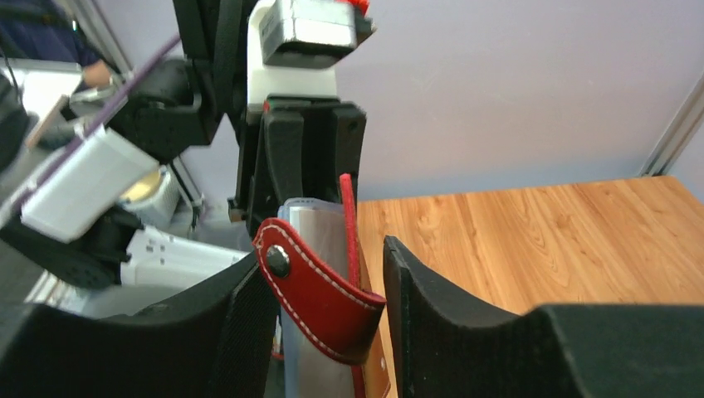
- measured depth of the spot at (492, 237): 682mm
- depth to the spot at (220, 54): 241mm
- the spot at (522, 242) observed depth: 667mm
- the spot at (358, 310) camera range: 100mm
